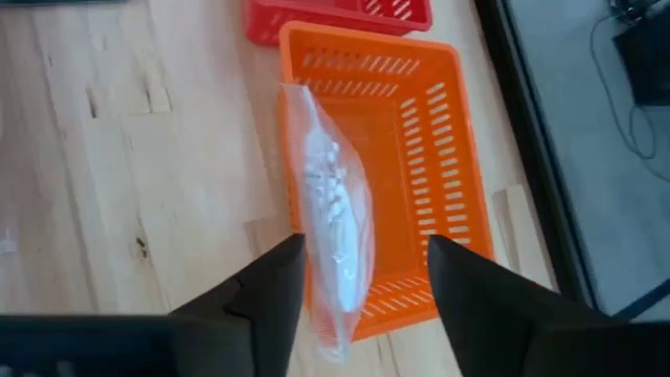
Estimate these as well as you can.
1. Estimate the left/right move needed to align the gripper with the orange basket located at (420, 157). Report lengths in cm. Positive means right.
4.8
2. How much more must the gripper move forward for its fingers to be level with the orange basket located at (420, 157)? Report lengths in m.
0.134
